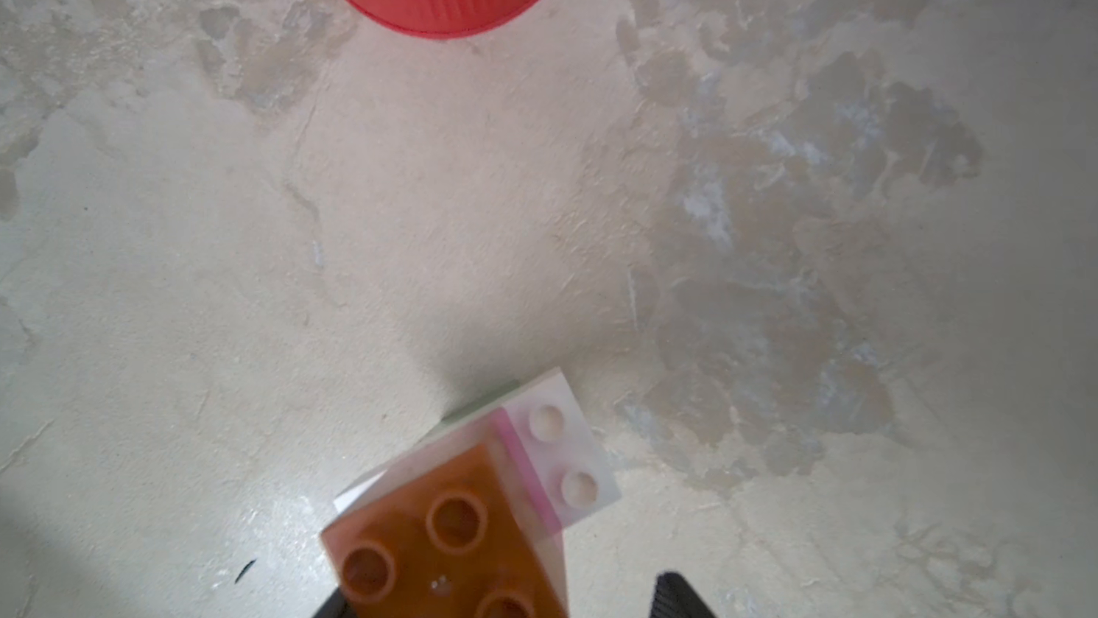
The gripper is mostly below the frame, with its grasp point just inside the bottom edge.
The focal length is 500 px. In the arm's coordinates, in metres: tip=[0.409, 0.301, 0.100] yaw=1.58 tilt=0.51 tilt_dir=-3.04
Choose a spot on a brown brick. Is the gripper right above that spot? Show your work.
Brown brick: at (453, 597)
Spot straight below the gripper: (515, 611)
Gap right in the image: about -0.010 m
Gap up in the image: about 0.008 m
Image right, in the arm's axes = (cos(yaw), sin(yaw)) = (cos(1.58), sin(1.58)) = (-0.009, 1.000)
Image up, in the arm's axes = (-sin(yaw), cos(yaw)) = (-1.000, -0.009)
Move = gap right * image right + gap up * image up = -0.010 * (-0.009, 1.000) + 0.008 * (-1.000, -0.009) = (-0.008, -0.010) m
Target = tip + move = (0.409, 0.301) + (-0.008, -0.010) = (0.401, 0.291) m
Length of the move = sqrt((-0.008)^2 + (-0.010)^2) = 0.013 m
Lined up (within 0.02 m)? 0.013 < 0.02, so yes
